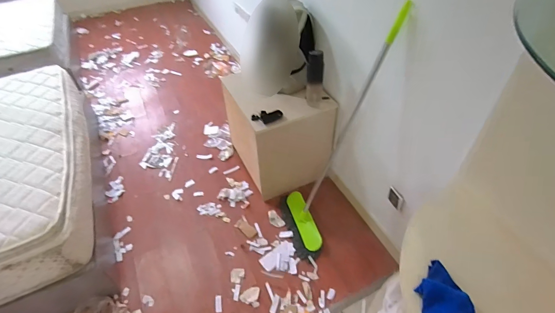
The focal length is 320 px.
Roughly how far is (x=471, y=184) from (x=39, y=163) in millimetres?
1855

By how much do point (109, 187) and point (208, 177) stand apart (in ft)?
2.026

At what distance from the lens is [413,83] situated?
1106 millimetres

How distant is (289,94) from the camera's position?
67.77 inches

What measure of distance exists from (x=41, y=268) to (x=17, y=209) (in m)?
0.267

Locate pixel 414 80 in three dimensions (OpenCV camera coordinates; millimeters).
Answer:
(469, -259, 1099)

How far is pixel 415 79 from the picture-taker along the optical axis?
1.093 meters

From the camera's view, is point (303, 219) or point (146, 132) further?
point (146, 132)

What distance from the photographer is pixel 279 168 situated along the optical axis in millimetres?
1756

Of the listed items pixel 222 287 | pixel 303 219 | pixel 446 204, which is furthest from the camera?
pixel 303 219

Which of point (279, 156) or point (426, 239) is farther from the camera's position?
point (279, 156)

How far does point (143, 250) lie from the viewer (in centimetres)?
172.1

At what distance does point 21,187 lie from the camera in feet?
4.617

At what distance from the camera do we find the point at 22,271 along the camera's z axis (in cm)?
126.0

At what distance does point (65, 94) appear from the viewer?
1.937 m

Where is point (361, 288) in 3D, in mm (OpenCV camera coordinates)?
(404, 636, 1550)

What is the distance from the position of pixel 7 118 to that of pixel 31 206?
767 millimetres

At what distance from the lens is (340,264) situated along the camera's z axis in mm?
1626

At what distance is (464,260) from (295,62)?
113.4 centimetres

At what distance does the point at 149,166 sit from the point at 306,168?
107.2 centimetres

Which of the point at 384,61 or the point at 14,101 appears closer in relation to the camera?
the point at 384,61

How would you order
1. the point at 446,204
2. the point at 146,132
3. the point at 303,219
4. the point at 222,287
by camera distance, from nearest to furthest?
the point at 446,204
the point at 222,287
the point at 303,219
the point at 146,132

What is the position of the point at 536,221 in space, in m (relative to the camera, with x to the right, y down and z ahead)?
(0.672, 0.169, 0.833)
